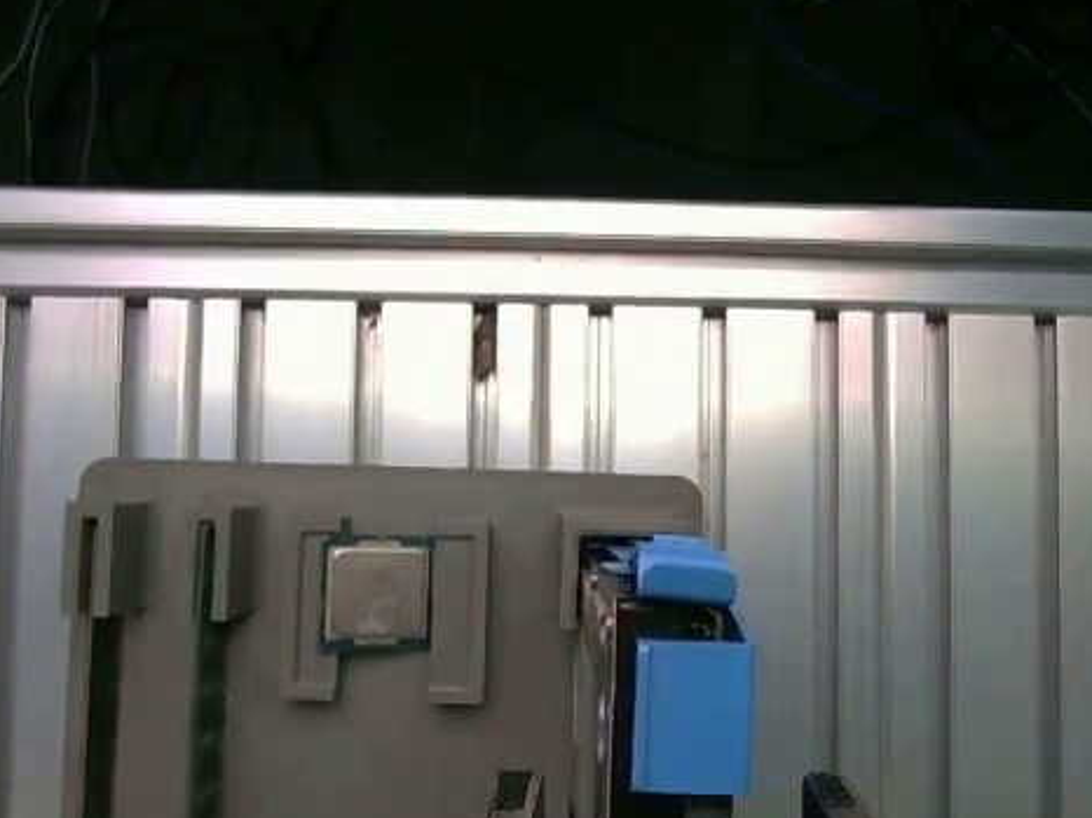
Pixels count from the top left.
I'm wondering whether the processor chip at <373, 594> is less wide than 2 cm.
nope
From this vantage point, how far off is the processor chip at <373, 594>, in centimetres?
29.8 cm
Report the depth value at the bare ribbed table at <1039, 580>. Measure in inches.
12.9 in
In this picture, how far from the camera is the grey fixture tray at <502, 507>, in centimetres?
31.0 cm
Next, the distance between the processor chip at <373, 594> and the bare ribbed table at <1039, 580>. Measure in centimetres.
22.9 cm
